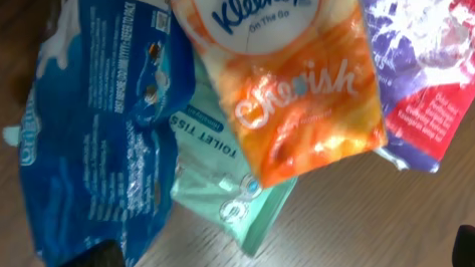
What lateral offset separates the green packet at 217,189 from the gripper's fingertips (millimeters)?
32mm to the left
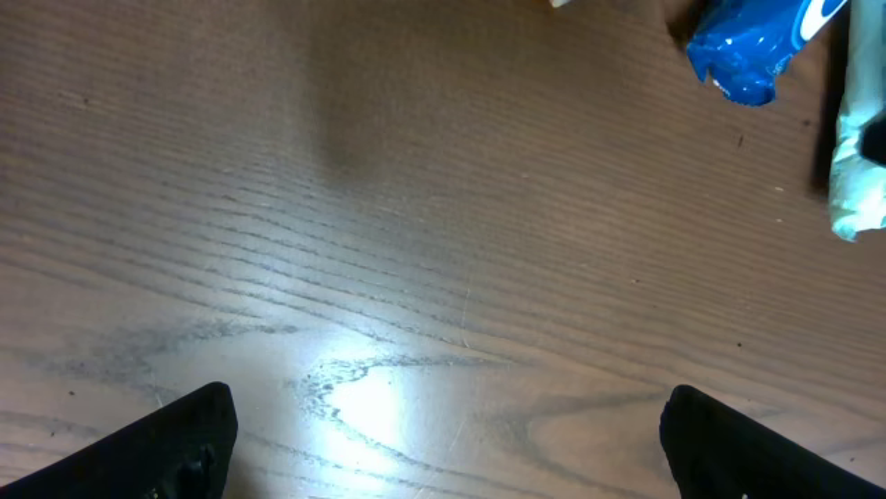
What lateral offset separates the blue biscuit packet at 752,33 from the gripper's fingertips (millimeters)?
127mm to the right
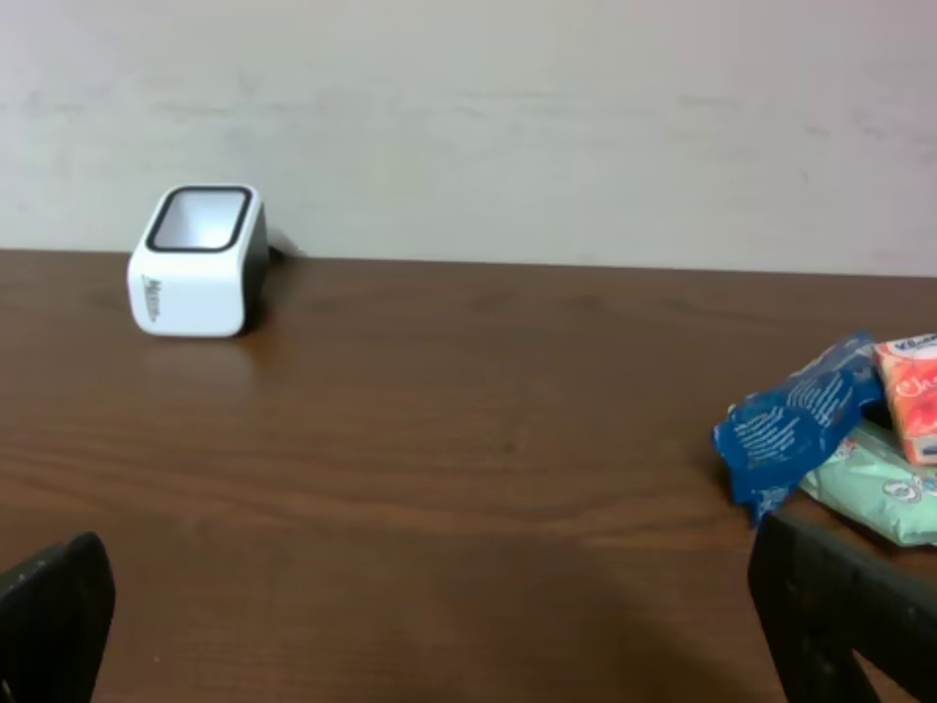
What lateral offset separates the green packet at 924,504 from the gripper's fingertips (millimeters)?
237mm to the right
